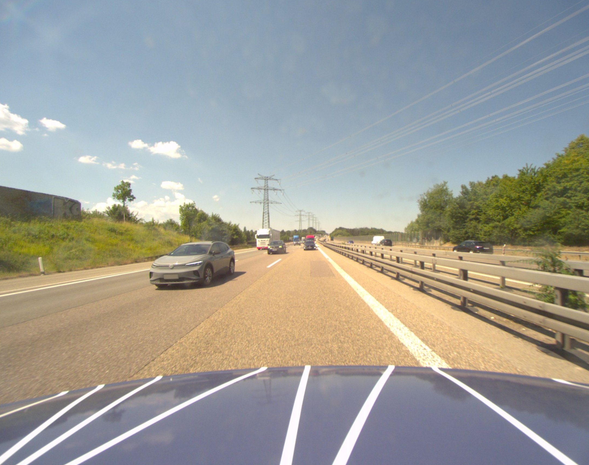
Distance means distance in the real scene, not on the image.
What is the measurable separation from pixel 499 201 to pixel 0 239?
5483cm

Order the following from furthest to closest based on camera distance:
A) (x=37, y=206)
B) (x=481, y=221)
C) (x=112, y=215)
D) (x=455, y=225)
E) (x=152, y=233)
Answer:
(x=455, y=225), (x=481, y=221), (x=112, y=215), (x=152, y=233), (x=37, y=206)

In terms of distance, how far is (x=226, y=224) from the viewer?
61254 millimetres

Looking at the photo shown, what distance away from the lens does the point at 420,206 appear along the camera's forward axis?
56633 millimetres

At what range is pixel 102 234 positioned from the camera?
88.7 feet

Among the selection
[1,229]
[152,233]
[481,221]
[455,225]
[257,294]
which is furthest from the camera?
[455,225]

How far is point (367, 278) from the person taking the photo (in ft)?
33.0

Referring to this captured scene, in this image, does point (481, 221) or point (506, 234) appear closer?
point (506, 234)

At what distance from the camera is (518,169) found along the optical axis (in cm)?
3524

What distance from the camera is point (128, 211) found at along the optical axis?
1557 inches

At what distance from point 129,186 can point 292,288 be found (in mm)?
36113

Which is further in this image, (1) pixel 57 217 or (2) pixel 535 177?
(2) pixel 535 177

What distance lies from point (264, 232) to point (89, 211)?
2654cm

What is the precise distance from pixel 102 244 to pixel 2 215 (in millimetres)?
6778

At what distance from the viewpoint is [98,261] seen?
21550mm

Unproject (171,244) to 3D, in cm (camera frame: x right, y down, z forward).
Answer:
(-1649, 171, 3442)

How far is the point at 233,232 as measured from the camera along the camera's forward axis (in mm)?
60873

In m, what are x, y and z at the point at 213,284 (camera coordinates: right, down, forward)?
(-3.17, 2.05, 9.86)

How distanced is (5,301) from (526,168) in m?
52.2

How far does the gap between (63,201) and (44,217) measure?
11.6 ft

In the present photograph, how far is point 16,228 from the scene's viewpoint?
67.9 ft

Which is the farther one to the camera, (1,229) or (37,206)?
(37,206)

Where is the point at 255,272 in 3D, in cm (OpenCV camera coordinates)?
(-200, 213, 1287)
